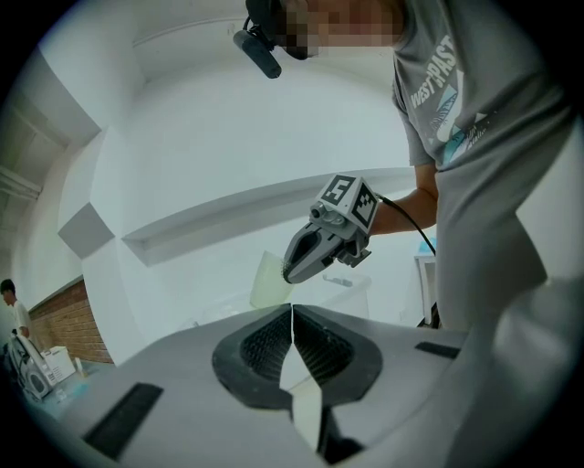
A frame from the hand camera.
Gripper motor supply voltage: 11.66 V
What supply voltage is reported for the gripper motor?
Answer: The reported gripper motor supply voltage is 11.66 V.
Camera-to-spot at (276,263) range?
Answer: approx. 21.6 cm
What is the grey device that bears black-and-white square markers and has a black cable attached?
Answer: It is a hand-held gripper.
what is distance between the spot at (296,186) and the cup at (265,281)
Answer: approx. 58.3 cm
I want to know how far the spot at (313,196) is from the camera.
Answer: approx. 80.1 cm
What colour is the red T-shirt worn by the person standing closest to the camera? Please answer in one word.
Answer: Grey.
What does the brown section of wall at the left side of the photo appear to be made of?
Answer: Brick.
